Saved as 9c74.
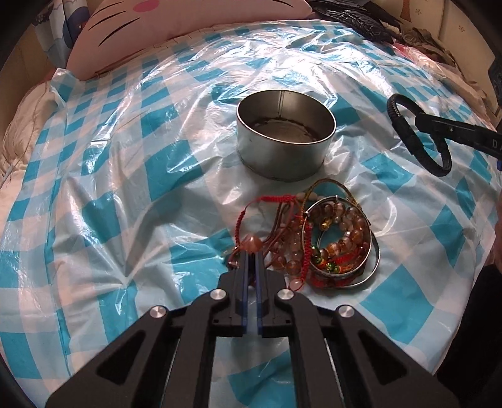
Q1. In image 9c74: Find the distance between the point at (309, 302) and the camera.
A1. 7.1 centimetres

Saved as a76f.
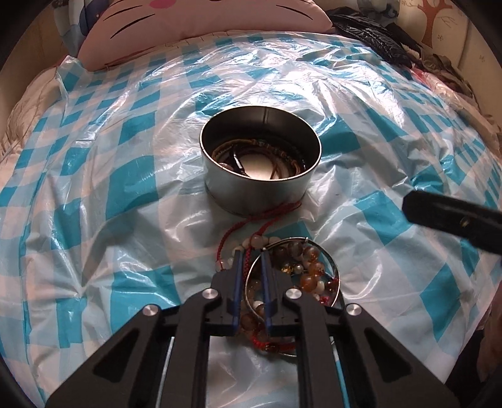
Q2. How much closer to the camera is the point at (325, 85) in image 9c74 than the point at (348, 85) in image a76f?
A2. 4.0 centimetres

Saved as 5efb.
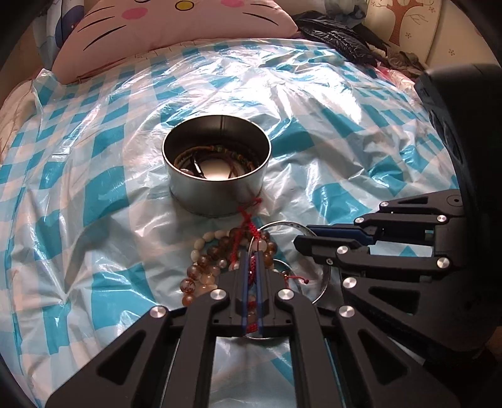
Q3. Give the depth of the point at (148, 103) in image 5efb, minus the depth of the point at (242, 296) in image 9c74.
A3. 18.3 centimetres

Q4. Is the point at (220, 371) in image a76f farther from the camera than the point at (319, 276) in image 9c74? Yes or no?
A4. No

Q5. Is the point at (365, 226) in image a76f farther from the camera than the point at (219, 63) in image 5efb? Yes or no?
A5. No

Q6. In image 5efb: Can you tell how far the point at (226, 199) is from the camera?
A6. 15.6 centimetres

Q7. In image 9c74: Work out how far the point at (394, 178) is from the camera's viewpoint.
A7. 17.1 centimetres

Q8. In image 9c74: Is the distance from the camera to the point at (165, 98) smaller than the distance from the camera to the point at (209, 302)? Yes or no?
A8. No

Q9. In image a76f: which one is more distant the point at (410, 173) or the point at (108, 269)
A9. The point at (410, 173)

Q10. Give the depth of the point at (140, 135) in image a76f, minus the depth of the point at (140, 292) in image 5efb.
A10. 6.3 centimetres

